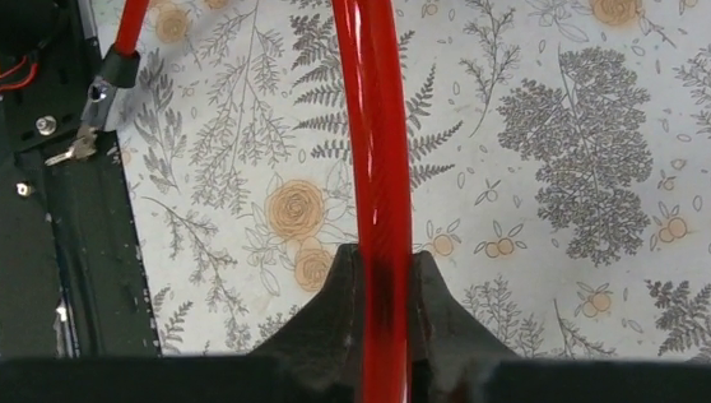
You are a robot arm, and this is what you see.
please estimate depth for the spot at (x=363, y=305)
Roughly 12.5 cm
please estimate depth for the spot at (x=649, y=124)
Roughly 31.0 cm
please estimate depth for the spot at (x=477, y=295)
Roughly 32.0 cm
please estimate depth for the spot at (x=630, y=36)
Roughly 32.2 cm
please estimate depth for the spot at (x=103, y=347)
Roughly 38.3 cm
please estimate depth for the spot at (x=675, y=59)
Roughly 31.3 cm
